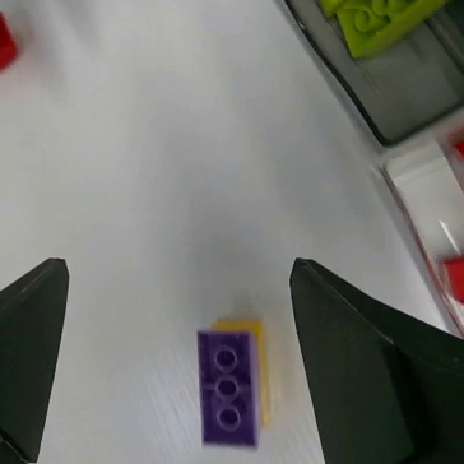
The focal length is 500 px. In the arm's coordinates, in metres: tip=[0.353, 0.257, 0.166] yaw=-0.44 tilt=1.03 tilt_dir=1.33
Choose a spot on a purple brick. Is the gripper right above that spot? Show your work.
Purple brick: at (227, 355)
Going straight down, the gripper lands at: (268, 269)
Error right in the picture ≈ -0.019 m
Error up in the picture ≈ -0.048 m
Picture right, in the arm's axes = (cos(yaw), sin(yaw)) = (cos(-0.44), sin(-0.44)) = (0.905, -0.426)
Picture up, in the arm's axes = (-sin(yaw), cos(yaw)) = (0.426, 0.905)
Move = error right × picture right + error up × picture up = -0.019 × (0.905, -0.426) + (-0.048) × (0.426, 0.905) = (-0.038, -0.035) m
New position = tip + move = (0.353, 0.257) + (-0.038, -0.035) = (0.315, 0.222) m
Distance to move = √((-0.038)² + (-0.035)²) = 0.052 m
Lined up (within 0.02 m)? 0.052 ≥ 0.02, so no
